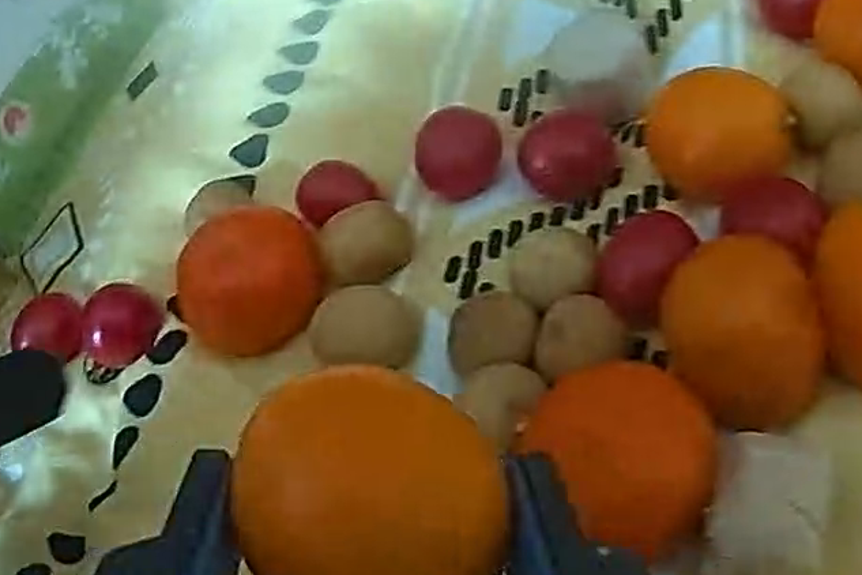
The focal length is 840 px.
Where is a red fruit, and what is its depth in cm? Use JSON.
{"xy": [640, 258], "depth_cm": 18.8}
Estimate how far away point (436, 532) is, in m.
0.100
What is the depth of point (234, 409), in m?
0.238
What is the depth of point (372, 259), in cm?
24.3
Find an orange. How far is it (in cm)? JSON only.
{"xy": [368, 498], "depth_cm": 10.0}
